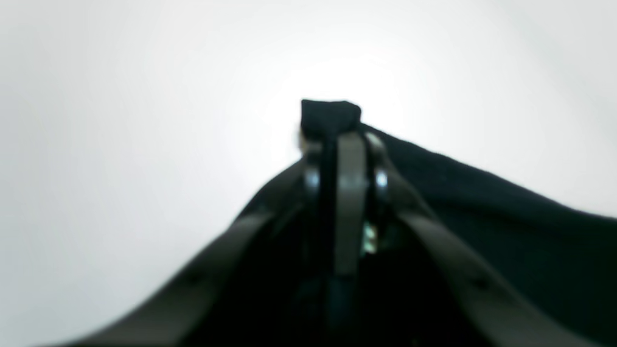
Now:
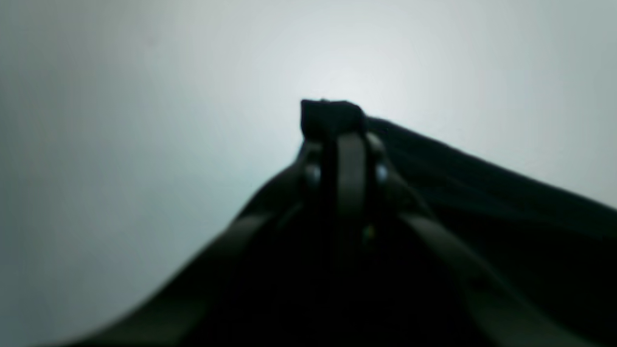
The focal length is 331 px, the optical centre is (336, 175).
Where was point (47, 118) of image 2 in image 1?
out of view
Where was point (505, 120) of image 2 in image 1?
out of view
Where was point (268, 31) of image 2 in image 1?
out of view
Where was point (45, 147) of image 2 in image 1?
out of view
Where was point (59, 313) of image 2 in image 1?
out of view
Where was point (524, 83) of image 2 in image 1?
out of view
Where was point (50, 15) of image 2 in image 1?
out of view
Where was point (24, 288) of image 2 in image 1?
out of view
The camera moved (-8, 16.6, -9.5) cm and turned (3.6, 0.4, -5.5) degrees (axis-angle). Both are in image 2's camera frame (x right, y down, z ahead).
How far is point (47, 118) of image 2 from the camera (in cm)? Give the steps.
Same point in image 1: out of view, so can't triangulate
Depth by eye ≈ 15.9 cm
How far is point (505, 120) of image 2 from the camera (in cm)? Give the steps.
Same point in image 1: out of view, so can't triangulate
Depth by eye ≈ 18.6 cm
